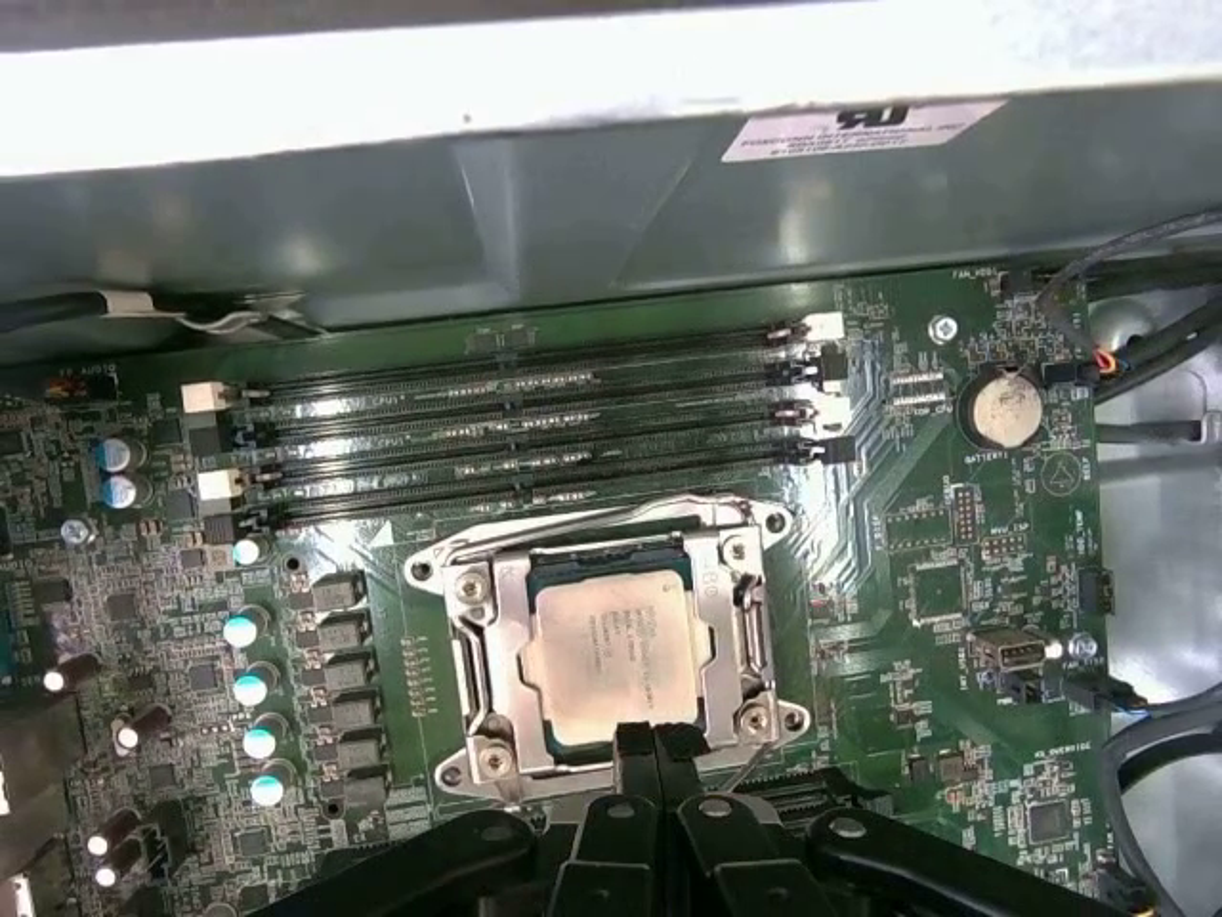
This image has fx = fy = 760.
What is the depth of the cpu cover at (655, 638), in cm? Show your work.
Physical size ≈ 8.2 cm
Opposite edges: (456, 668), (768, 622)
Size in the image = sqrt((768 - 456)^2 + (668 - 622)^2) = 315 px
Distance = focal length * physical size / size in the image = 760 * 8.2 / 315 = 19.8 cm
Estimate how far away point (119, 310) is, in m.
0.141
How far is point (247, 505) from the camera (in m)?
0.178
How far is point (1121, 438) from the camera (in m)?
0.230
